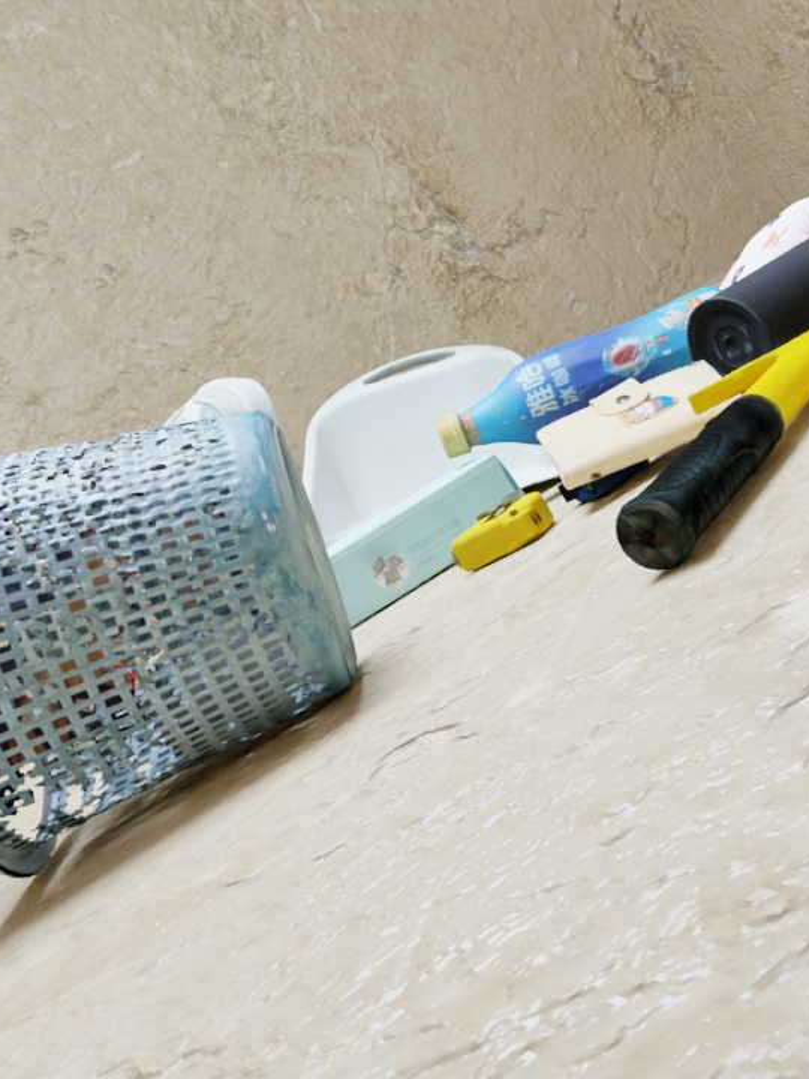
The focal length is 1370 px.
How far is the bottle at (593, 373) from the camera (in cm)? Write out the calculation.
Edge pixels: (439, 438), (716, 291)
True size ≈ 21.9 cm
Apparent size = sqrt((716 - 439)^2 + (438 - 291)^2) = 314 px
Distance from the camera = focal length * true size / apparent size = 1370 * 21.9 / 314 = 95.6 cm
